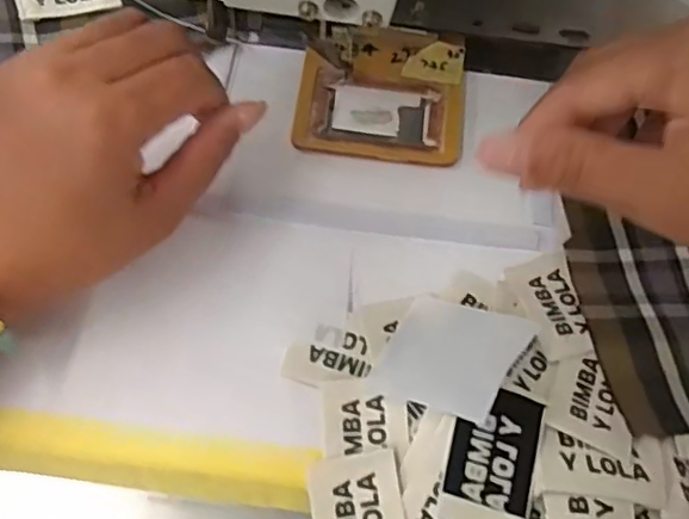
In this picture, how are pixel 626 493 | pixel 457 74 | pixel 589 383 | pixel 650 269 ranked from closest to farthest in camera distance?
pixel 626 493, pixel 589 383, pixel 650 269, pixel 457 74

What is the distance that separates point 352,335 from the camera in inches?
11.41

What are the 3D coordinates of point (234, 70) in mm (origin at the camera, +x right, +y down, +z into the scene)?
(-57, -97, 352)

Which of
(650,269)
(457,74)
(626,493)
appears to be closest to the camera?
(626,493)

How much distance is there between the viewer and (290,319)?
29.3 cm

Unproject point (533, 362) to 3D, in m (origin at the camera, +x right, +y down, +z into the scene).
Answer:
(0.077, 0.042, 0.280)

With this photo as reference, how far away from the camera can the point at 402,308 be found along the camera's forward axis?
29.6 centimetres

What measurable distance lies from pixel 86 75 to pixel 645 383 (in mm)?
243

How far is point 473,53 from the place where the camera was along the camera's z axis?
357mm

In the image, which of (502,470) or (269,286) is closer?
(502,470)

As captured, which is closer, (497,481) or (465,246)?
(497,481)

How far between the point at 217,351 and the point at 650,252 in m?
0.199

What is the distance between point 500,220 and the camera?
32.0cm

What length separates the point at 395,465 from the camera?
26.2 centimetres

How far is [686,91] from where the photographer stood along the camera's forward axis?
196mm

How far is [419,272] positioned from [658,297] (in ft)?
0.351

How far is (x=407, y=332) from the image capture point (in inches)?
11.36

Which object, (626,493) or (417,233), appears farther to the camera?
(417,233)

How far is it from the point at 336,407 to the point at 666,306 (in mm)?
152

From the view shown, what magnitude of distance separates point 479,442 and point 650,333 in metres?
0.095

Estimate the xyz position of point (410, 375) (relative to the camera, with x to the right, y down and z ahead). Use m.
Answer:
(0.027, 0.047, 0.277)

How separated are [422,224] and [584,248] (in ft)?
0.244

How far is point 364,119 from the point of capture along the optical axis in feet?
1.123
